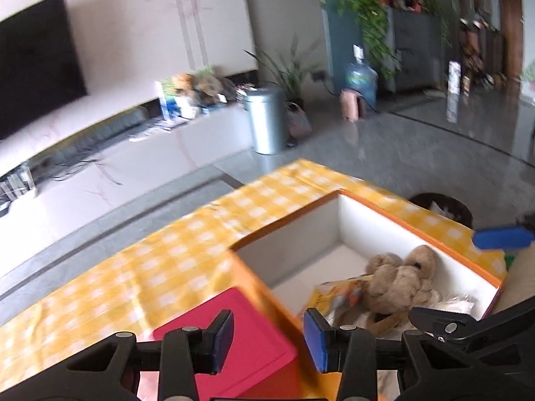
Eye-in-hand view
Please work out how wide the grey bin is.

22.7 cm

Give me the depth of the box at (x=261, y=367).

24.3 cm

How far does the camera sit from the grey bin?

164.8 cm

